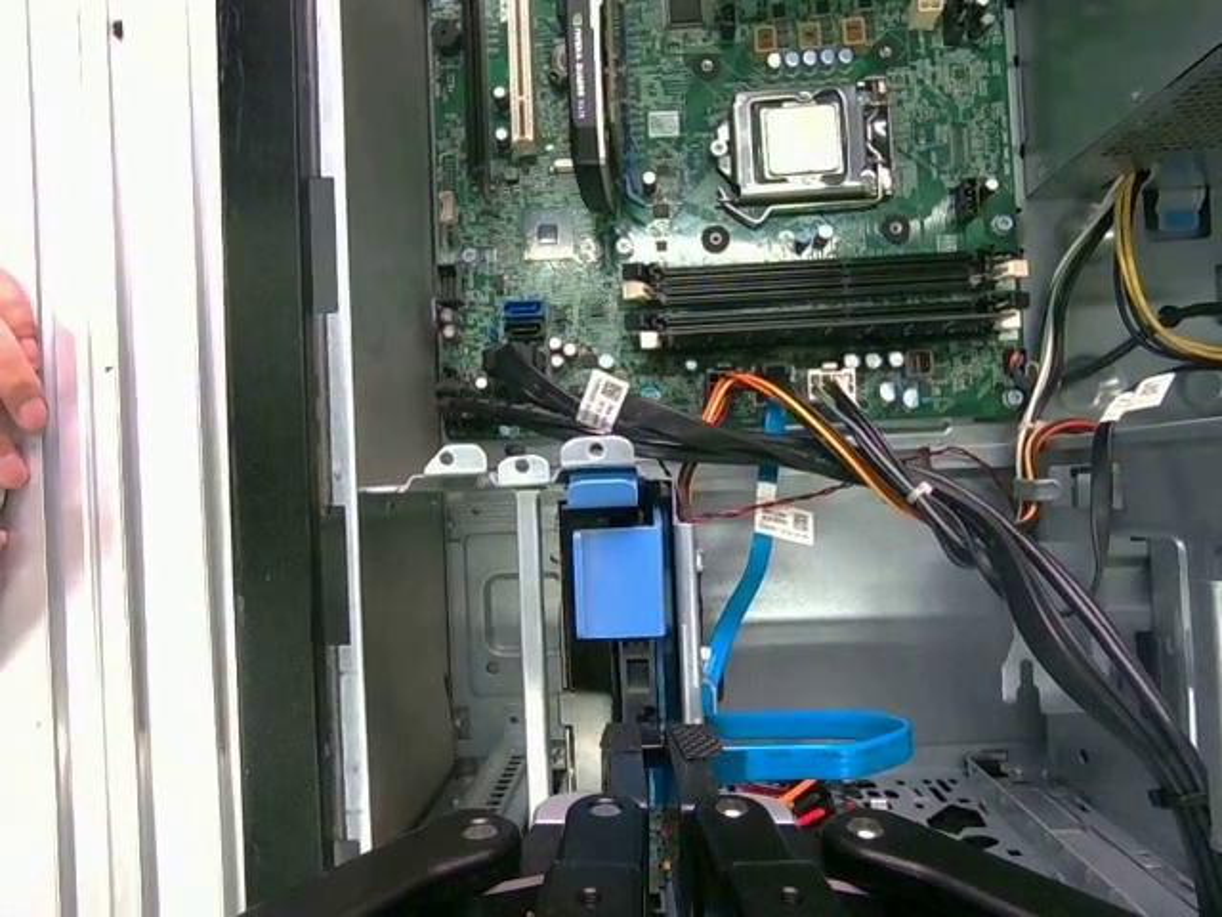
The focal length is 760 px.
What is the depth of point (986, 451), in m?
0.318
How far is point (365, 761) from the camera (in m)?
0.174
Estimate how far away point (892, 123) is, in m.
0.318
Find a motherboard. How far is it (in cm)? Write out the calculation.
Pixel: (694, 190)
Opposite edges: (438, 211), (1016, 211)
Apparent size = 1016 - 438 = 578 px
Actual size ≈ 24.5 cm
Distance from the camera = focal length · actual size / apparent size = 760 · 24.5 / 578 = 32.2 cm
